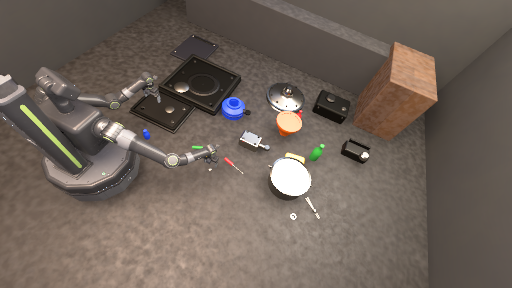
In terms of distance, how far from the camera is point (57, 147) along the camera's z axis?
46.74 inches

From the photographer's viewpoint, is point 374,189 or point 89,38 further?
point 89,38

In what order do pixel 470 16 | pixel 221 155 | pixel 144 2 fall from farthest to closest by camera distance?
pixel 144 2 > pixel 470 16 > pixel 221 155

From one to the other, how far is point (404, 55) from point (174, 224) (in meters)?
2.524

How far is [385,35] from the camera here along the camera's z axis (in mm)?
2512

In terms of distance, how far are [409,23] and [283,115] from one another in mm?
1641

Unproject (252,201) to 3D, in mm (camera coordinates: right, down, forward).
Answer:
(-27, 450, 1804)

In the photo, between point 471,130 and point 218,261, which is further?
point 471,130

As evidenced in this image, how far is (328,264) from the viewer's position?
1654 mm

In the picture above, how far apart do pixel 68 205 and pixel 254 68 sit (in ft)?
6.930

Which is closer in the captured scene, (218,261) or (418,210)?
(218,261)

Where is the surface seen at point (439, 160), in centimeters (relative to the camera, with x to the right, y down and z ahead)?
(173.8, 15.6, 218.1)

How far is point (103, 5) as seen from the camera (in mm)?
2296

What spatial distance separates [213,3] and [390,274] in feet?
10.101

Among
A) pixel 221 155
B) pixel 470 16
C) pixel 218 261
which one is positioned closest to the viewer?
pixel 218 261

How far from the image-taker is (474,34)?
2207 millimetres

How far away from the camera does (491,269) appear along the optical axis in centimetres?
135.9

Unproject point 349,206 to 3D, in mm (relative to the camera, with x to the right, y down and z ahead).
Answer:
(785, 525, 1933)

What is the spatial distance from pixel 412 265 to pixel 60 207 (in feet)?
8.412

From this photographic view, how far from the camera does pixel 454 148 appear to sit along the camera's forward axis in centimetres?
206.8

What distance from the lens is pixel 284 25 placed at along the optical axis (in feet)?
8.090

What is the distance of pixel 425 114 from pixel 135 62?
3.332m

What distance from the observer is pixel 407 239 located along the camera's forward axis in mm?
1867
